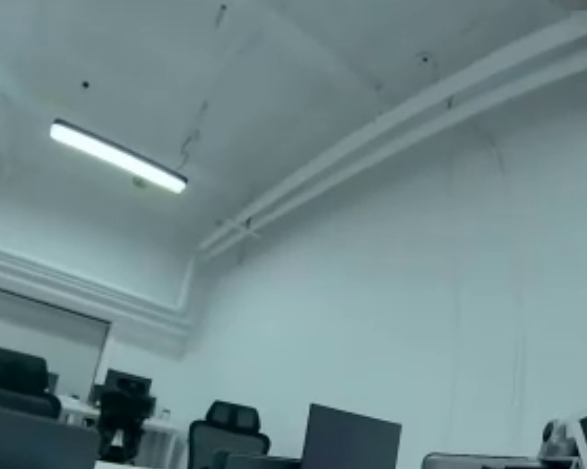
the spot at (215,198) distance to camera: 366.3 cm
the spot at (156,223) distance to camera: 396.4 cm
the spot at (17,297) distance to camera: 272.2 cm
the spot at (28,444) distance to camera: 44.9 cm
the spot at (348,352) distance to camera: 197.2 cm
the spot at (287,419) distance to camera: 199.6 cm
